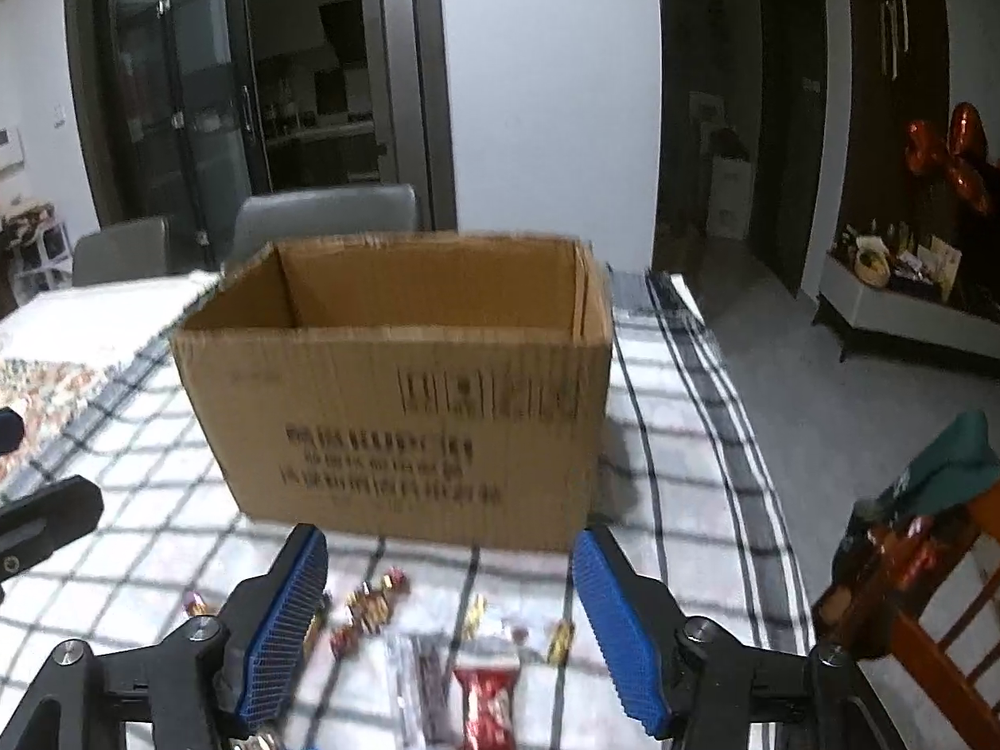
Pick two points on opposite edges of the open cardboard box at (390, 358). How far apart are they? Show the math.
Real size: about 20.5 cm
Opposite edges: (373, 535), (402, 234)
Apparent size = sqrt((402 - 373)^2 + (535 - 234)^2) = 302 px
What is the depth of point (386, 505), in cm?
28.1
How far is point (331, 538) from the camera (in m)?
0.31
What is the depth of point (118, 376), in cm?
51.7
